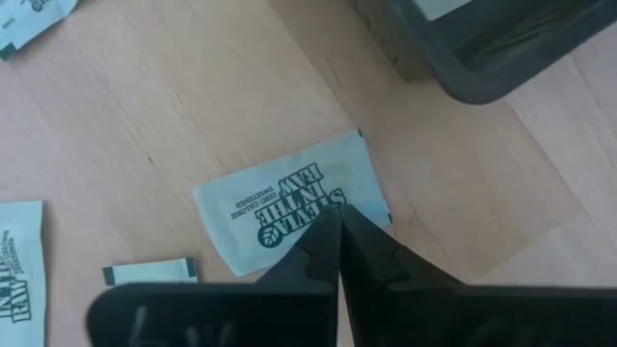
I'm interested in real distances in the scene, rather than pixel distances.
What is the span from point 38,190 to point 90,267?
3.2cm

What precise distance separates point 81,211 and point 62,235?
1.1cm

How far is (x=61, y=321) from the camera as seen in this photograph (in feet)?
0.361

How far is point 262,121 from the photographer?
10.3cm

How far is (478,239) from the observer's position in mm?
101

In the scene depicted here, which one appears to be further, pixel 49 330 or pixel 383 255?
pixel 49 330

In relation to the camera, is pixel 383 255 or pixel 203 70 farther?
pixel 203 70

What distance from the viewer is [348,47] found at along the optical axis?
10.0cm

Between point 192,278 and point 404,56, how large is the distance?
0.099 meters

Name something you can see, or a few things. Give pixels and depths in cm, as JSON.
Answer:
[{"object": "Stevia packet", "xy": [288, 197], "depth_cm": 10.4}]

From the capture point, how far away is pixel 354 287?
84 millimetres

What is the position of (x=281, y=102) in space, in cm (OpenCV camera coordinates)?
(-0.9, -2.3, 10.2)

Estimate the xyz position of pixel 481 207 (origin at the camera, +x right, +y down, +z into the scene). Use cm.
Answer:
(5.6, 1.1, 10.0)

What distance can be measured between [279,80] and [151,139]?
0.155 feet

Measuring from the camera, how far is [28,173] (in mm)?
108

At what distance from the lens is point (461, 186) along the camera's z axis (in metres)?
0.100

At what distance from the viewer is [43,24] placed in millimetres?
106

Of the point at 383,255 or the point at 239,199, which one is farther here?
the point at 239,199
